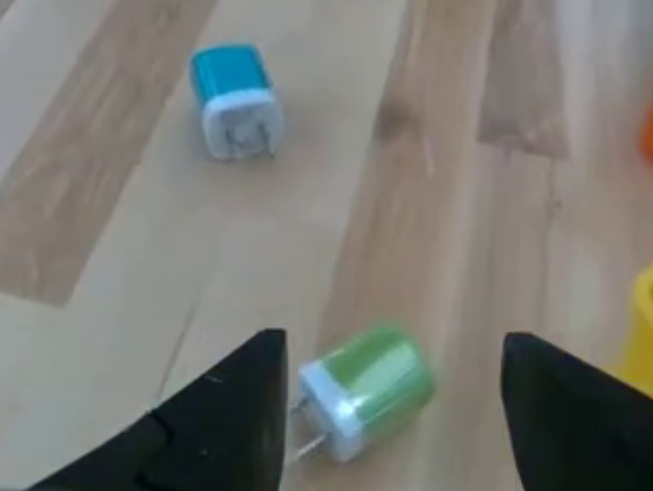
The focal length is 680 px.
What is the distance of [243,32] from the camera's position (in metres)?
0.314

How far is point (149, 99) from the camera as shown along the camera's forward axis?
28.8 cm

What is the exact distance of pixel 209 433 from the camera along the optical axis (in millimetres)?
70

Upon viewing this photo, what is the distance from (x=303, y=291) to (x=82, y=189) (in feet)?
0.313

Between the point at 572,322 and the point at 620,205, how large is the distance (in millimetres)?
61

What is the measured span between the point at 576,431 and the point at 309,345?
0.515 ft

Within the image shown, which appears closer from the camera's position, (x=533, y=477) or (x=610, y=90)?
(x=533, y=477)

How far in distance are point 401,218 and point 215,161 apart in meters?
0.077

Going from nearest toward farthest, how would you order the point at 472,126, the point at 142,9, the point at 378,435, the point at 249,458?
the point at 249,458, the point at 378,435, the point at 472,126, the point at 142,9

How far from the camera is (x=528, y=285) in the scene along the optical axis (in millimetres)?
250

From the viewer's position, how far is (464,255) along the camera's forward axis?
0.836ft

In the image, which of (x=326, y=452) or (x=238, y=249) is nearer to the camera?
(x=326, y=452)

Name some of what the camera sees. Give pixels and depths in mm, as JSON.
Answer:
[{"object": "small teal block", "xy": [232, 99], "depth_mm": 252}, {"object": "small green block", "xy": [364, 389], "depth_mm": 196}]

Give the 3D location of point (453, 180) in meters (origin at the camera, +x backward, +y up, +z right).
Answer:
(-0.275, 0.026, 0.052)

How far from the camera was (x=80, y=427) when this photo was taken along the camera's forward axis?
21.3 cm

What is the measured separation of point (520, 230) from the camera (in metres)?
0.263

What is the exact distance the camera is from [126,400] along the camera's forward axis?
219 millimetres

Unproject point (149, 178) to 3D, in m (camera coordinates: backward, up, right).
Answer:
(-0.266, 0.026, -0.069)
